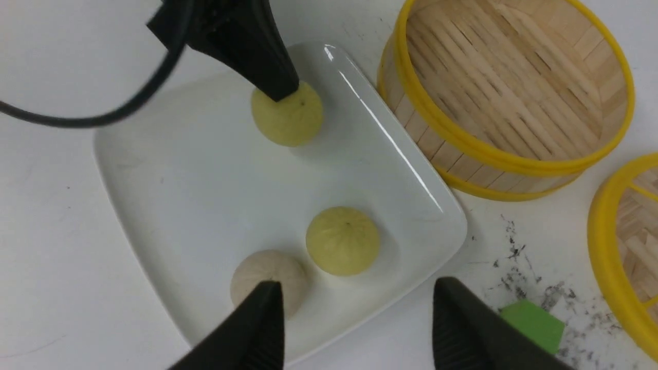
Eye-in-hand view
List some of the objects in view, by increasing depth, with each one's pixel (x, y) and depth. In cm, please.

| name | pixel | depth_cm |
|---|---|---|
| white tray | [192, 183] | 37.1 |
| bamboo steamer basket | [622, 230] | 40.6 |
| bamboo steamer basket | [508, 100] | 43.2 |

